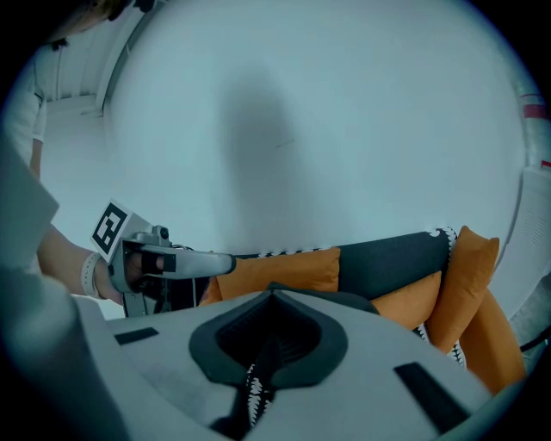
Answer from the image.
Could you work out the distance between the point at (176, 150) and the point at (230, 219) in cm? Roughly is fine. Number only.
44
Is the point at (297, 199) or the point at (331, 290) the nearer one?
point at (331, 290)
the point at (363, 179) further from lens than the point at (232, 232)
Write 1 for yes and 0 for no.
0
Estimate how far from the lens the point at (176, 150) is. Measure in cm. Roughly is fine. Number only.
49
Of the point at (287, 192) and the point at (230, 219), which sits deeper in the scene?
point at (230, 219)
